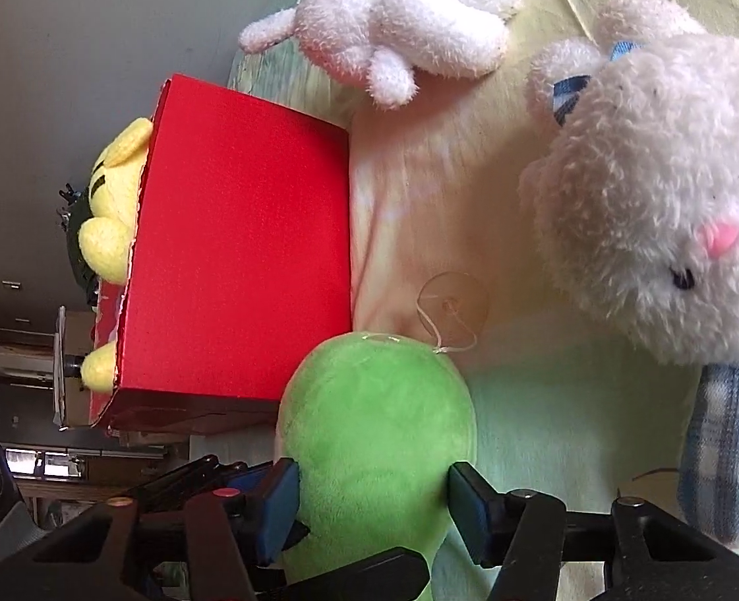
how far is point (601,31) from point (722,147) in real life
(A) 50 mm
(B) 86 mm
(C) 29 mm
(B)
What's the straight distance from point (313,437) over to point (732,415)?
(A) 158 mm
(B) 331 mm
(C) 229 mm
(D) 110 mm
(D)
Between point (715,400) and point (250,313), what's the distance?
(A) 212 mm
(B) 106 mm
(A)
